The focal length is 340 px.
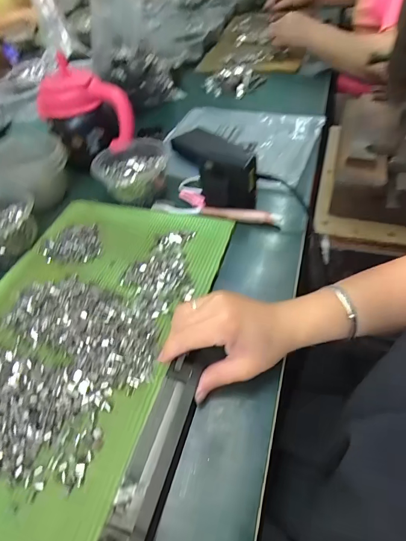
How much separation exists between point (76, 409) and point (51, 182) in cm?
36.5

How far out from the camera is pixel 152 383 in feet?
1.035

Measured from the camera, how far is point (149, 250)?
44.6 cm

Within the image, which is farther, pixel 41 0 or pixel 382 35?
pixel 41 0

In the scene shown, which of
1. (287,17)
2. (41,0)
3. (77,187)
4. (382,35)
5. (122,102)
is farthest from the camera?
(41,0)

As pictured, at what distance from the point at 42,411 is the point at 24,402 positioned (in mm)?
19

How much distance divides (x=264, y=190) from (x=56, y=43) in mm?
1060

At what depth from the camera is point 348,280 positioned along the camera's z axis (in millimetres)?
345

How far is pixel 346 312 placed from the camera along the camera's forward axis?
309 millimetres

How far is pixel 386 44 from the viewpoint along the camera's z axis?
2.486 ft

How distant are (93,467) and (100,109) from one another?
0.518m

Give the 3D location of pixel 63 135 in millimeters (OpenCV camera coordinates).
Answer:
(-236, -229, 577)

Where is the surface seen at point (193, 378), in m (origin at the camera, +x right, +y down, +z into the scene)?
(-0.008, 0.098, 0.309)

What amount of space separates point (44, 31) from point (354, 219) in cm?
126.2

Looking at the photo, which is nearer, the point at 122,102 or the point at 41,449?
the point at 41,449

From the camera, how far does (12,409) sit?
0.302 meters

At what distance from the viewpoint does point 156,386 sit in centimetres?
31.4

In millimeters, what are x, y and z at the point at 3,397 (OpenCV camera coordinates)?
(-179, 114, 306)

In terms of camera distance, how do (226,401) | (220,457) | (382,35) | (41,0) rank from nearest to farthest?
1. (220,457)
2. (226,401)
3. (382,35)
4. (41,0)

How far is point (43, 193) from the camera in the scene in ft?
1.758

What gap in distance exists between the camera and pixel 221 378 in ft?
0.981

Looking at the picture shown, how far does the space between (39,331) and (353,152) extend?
1.481 ft

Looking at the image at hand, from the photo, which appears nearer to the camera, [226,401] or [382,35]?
[226,401]
